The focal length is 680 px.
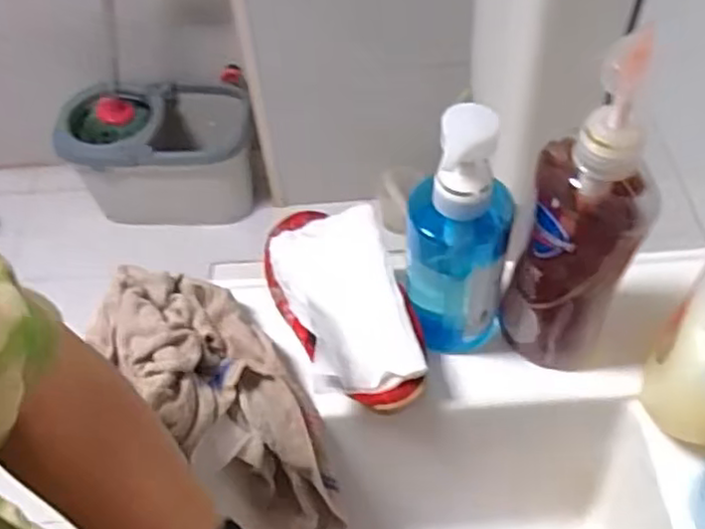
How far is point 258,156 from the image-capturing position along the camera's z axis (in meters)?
1.788

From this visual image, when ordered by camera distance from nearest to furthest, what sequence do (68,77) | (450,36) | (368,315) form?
(368,315) < (450,36) < (68,77)

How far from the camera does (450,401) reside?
1.587ft

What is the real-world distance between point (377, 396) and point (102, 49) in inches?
52.55

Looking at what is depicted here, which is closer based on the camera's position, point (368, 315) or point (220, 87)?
point (368, 315)

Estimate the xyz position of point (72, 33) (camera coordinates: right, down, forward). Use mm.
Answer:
(-597, -489, 1521)

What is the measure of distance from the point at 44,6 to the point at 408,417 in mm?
1367

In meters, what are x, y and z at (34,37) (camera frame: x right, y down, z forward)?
(-0.679, -0.481, 1.525)

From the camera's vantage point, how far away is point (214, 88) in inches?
64.58

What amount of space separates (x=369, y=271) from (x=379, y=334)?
5.0 cm

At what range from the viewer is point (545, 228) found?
0.418 m

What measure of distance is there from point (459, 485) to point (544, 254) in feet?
0.679

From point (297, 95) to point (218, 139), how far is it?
23.2 centimetres

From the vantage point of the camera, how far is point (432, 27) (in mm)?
1377

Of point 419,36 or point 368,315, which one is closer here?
point 368,315

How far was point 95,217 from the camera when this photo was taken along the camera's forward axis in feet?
5.665

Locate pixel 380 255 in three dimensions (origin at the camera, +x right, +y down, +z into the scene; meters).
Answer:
(0.021, -0.006, 0.506)

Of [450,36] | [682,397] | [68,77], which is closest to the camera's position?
[682,397]

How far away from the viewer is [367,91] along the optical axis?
5.166 feet

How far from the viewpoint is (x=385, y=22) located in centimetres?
141.0

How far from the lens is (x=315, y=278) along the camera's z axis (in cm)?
50.7

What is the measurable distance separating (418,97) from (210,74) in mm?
479

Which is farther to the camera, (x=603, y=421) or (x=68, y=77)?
(x=68, y=77)
